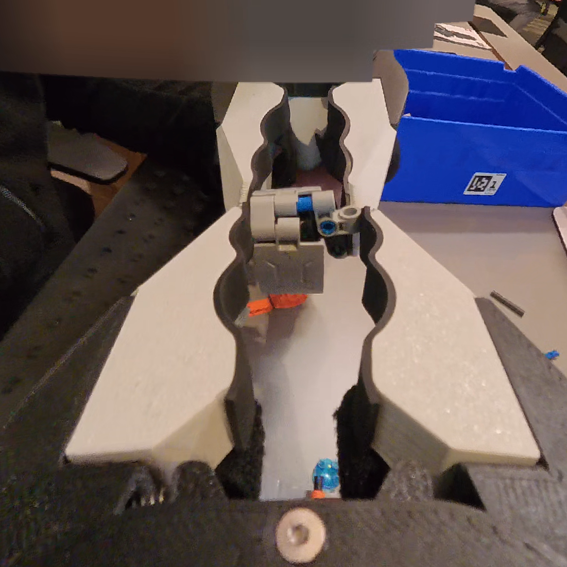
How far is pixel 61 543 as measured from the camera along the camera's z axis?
0.053m

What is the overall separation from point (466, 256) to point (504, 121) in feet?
1.011

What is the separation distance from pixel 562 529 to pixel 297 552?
0.034m

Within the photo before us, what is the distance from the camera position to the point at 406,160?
0.393 meters

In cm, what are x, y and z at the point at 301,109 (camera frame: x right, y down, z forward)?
(1.0, -9.7, 22.2)

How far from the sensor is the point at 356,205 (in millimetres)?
155

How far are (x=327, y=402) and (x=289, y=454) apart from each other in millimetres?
41

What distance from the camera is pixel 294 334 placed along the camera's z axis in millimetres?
307

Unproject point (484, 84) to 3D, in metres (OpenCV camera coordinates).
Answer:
(0.285, -0.283, 0.548)

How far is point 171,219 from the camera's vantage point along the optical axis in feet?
1.128

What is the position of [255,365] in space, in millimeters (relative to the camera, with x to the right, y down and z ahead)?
(-18, 53, 285)

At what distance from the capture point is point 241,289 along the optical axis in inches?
4.20

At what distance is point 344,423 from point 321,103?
0.190m

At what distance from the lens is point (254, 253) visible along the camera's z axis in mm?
137

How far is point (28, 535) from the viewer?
57mm

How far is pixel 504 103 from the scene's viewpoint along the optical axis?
22.41 inches

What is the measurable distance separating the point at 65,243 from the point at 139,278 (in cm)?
6.8
